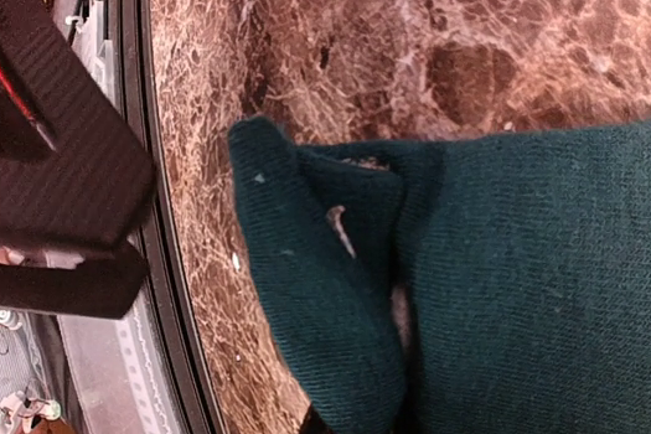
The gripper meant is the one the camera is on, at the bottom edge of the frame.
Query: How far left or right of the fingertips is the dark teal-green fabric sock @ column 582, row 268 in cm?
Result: 3.0 centimetres right.
